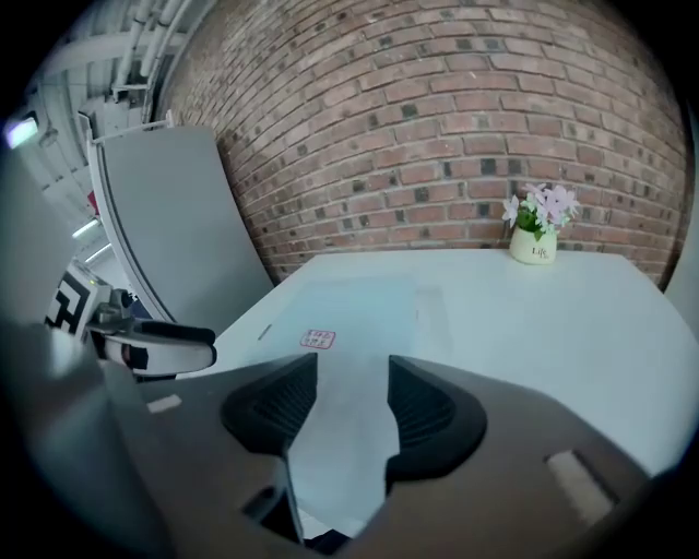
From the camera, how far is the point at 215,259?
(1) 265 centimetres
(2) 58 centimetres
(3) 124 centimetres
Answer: (2)
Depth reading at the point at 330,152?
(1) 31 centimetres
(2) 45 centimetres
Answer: (2)
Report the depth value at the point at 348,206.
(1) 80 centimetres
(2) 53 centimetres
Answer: (2)
